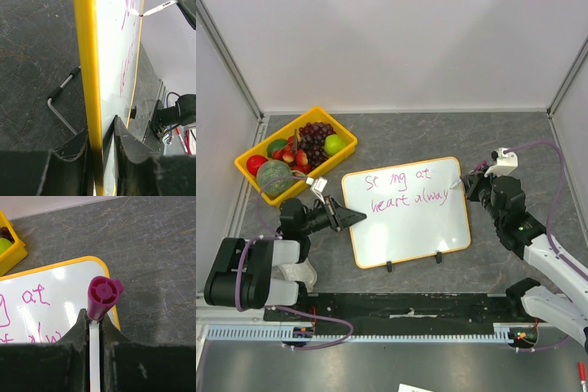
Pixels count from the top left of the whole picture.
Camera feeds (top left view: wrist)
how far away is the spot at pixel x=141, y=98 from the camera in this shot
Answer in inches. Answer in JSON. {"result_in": 20.9}
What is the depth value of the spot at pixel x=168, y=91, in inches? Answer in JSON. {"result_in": 33.0}
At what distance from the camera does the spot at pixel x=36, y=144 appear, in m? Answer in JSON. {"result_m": 0.209}
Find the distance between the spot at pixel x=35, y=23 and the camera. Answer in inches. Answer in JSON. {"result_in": 10.8}
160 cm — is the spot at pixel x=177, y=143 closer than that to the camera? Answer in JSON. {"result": true}
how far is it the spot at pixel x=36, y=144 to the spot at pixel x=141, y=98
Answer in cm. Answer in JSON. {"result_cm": 39.1}
